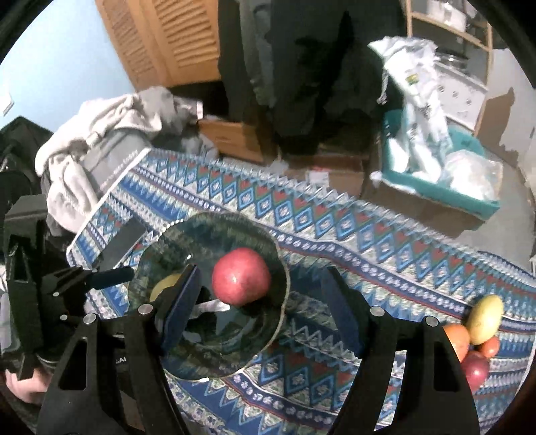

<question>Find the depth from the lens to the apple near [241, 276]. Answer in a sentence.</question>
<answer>The estimated depth of the apple near [241, 276] from the camera is 21.3 cm.</answer>
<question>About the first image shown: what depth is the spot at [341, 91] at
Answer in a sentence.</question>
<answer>The distance between the lens and the spot at [341, 91] is 44.3 cm.</answer>
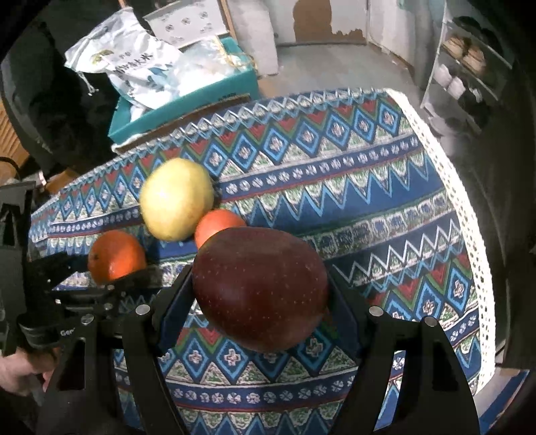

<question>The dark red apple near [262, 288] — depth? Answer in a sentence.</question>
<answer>The z-distance from the camera to the dark red apple near [262, 288] is 8.2 cm.</answer>
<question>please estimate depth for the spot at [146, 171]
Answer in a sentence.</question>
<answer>From the look of it, the spot at [146, 171] is 23.1 cm from the camera.</answer>
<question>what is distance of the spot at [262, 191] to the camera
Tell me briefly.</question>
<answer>The spot at [262, 191] sits 20.9 cm from the camera.</answer>
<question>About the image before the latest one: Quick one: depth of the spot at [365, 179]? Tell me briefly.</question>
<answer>The depth of the spot at [365, 179] is 58.7 cm.</answer>
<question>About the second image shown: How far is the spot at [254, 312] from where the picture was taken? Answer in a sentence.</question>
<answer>Looking through the camera, the spot at [254, 312] is about 8.0 cm away.</answer>
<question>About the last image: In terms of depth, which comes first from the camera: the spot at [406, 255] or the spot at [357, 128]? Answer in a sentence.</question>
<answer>From the camera's viewpoint, the closer of the spot at [406, 255] and the spot at [357, 128] is the spot at [406, 255].</answer>
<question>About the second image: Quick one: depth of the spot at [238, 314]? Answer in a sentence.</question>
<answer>Looking through the camera, the spot at [238, 314] is about 8.2 cm away.</answer>
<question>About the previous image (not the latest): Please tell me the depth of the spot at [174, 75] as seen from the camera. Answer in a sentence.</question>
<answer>From the look of it, the spot at [174, 75] is 66.9 cm from the camera.</answer>
